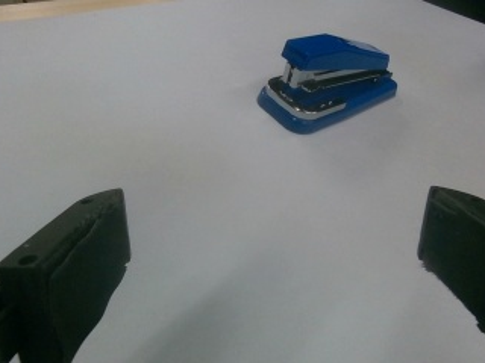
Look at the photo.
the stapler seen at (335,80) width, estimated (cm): 7
